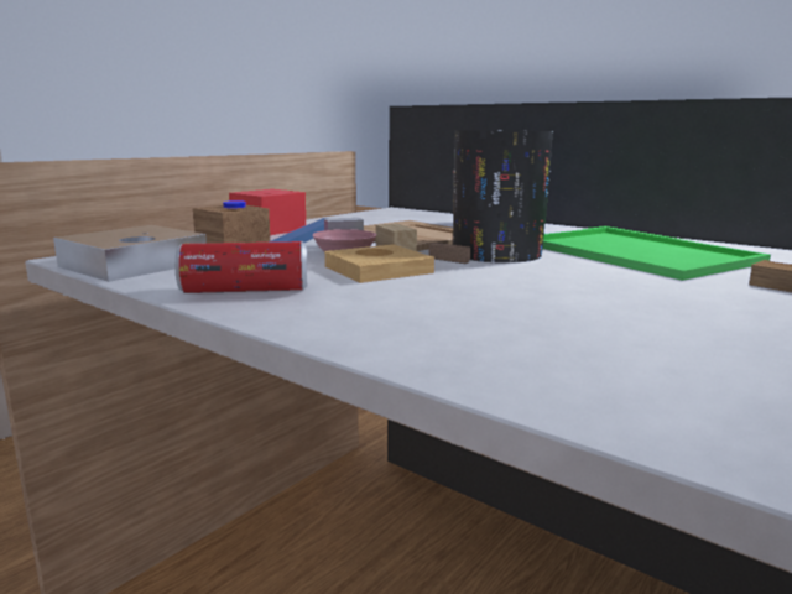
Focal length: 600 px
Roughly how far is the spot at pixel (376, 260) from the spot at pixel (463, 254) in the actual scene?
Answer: 14 cm
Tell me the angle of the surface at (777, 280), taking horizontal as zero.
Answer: 90 deg
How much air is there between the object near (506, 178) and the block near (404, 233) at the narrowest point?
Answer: 5 cm
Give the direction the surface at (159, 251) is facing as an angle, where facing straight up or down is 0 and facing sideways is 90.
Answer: 90 deg
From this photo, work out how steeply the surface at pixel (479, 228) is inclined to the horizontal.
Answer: 89 deg
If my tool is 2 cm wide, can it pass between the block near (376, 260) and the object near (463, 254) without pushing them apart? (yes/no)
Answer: yes
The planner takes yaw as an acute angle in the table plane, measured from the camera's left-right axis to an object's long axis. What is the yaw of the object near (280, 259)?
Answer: 8 deg
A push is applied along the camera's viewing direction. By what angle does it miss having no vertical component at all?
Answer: 16 deg
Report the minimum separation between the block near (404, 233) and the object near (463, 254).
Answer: 2 cm
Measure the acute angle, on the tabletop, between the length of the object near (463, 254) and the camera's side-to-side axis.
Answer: 37 deg
